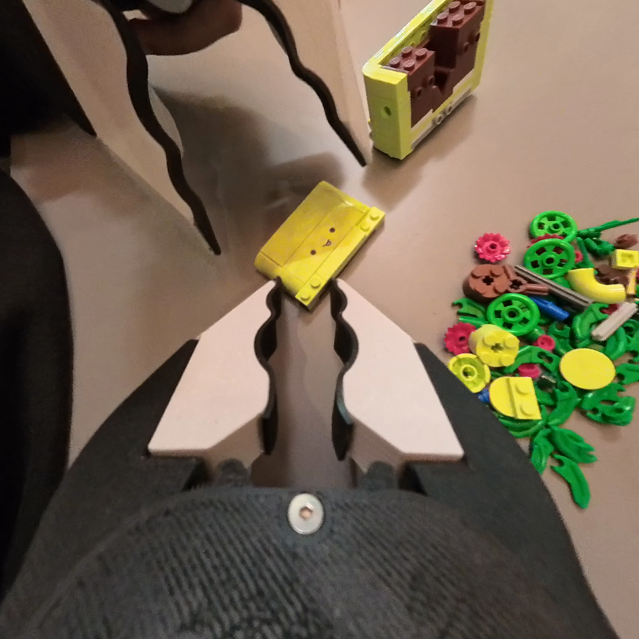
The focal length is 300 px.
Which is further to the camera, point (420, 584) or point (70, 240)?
point (70, 240)

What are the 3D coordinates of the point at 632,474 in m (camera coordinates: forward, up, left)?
(0.122, -0.059, -0.119)

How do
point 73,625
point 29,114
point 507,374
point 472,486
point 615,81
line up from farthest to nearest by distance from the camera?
point 29,114 → point 615,81 → point 507,374 → point 472,486 → point 73,625

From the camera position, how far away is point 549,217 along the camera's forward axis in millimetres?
148

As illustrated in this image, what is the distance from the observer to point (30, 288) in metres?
0.159

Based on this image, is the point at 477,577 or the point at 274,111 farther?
the point at 274,111

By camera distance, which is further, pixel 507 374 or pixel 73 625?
pixel 507 374

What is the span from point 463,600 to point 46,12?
18.2 cm

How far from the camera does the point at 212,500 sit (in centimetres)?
5.2

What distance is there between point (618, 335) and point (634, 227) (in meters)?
0.058

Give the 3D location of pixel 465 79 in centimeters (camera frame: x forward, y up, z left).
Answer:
(15.5, 12.7, -7.6)

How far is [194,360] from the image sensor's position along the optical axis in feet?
0.279

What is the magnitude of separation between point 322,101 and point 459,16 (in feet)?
0.252

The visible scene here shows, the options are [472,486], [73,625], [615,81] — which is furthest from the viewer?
[615,81]

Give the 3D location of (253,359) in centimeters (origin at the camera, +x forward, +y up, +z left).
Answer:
(8.6, -1.1, 2.0)

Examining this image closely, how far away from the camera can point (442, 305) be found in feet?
0.483

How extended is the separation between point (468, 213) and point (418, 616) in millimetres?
162

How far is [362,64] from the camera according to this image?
0.189m

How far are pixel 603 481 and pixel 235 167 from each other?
0.778ft

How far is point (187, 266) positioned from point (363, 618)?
171 mm

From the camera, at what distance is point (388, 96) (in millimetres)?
135

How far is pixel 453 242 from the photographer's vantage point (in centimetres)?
15.4

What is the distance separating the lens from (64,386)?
160 millimetres
